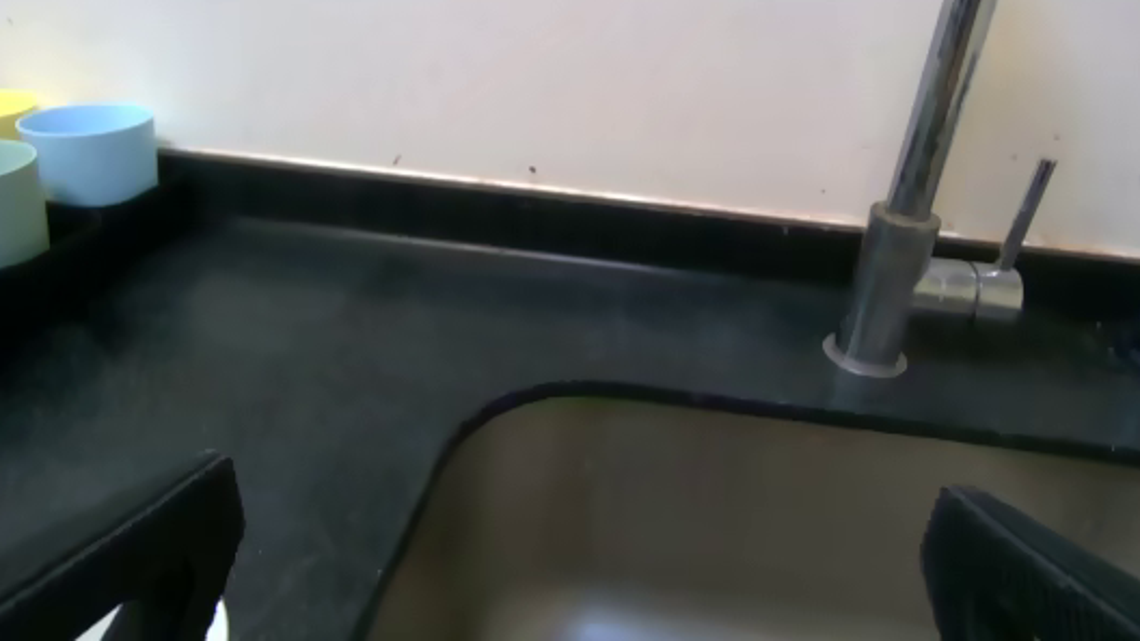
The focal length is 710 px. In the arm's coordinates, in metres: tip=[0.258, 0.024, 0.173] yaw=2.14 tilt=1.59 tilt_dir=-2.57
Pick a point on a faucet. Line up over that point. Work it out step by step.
Faucet: at (910, 283)
Spot straight below the gripper: below the picture
Offset right in the picture ≈ 0.177 m
Offset up in the picture ≈ 0.265 m
Picture right, in the arm's axes = (cos(yaw), sin(yaw)) = (cos(2.14), sin(2.14)) = (-0.539, 0.842)
Picture up, in the arm's axes = (-sin(yaw), cos(yaw)) = (-0.842, -0.539)
Move = offset right × picture right + offset up × picture up = 0.177 × (-0.539, 0.842) + 0.265 × (-0.842, -0.539) = (-0.319, 0.006) m
Target = tip + move = (0.258, 0.024) + (-0.319, 0.006) = (-0.061, 0.030) m
Length of the move = √((-0.319)² + 0.006²) = 0.319 m
Lined up before moving (within 0.02 m)? 0.319 ≥ 0.02, so no
